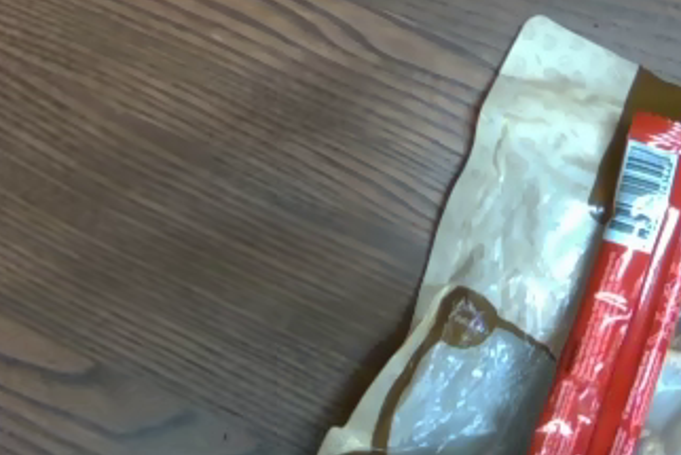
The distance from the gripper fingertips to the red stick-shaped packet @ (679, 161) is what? 16.1 centimeters
